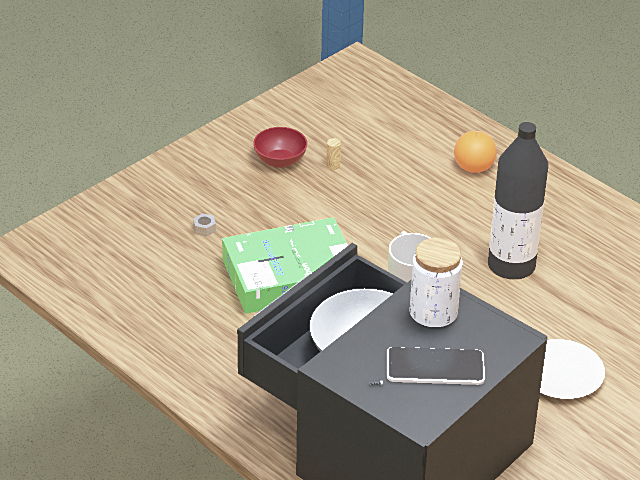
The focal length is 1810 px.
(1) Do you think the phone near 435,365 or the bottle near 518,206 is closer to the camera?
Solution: phone
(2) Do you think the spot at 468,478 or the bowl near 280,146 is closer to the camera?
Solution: spot at 468,478
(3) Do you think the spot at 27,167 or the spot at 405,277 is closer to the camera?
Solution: spot at 405,277
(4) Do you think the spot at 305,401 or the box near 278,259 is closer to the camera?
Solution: spot at 305,401
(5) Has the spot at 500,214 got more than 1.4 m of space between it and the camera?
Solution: Yep.
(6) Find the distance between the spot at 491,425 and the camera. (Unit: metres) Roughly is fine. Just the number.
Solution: 2.8
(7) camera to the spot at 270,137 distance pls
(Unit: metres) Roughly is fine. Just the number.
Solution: 3.5
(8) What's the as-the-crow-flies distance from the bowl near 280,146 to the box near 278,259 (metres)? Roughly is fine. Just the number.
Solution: 0.4
